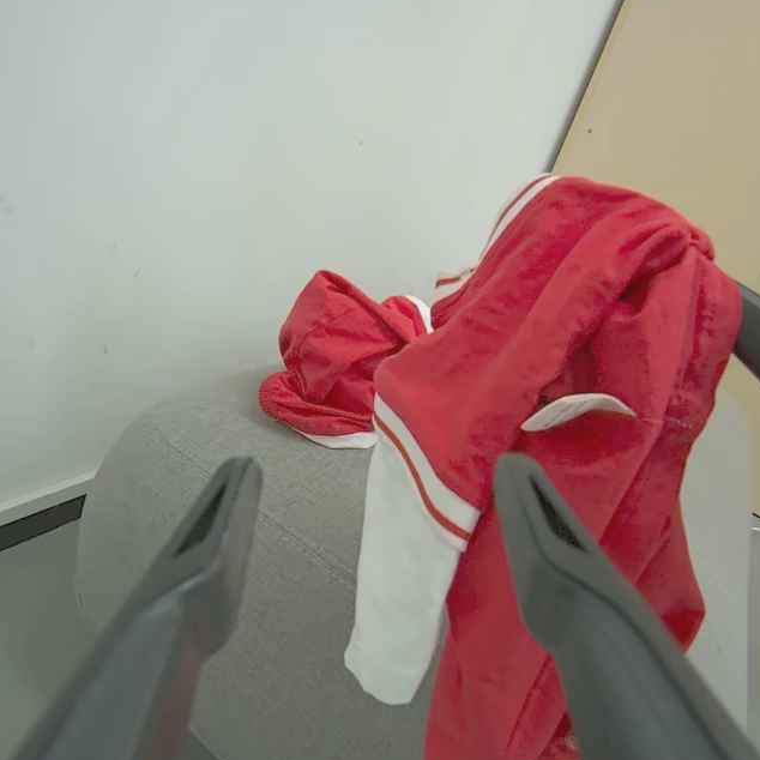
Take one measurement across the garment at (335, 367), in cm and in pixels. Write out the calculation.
Real size ≈ 12.8 cm
Edges: (303, 434), (370, 299)
Apparent size = √((370 - 303)² + (434 - 299)²) = 151 px
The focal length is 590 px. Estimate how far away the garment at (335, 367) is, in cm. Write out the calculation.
Distance = focal length · real size / apparent size = 590 · 12.8 / 151 = 50.0 cm
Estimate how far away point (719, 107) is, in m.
1.382
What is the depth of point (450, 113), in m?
1.092
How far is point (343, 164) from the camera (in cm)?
91.5
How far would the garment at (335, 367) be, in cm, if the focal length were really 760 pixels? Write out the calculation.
Distance = focal length · real size / apparent size = 760 · 12.8 / 151 = 64.4 cm
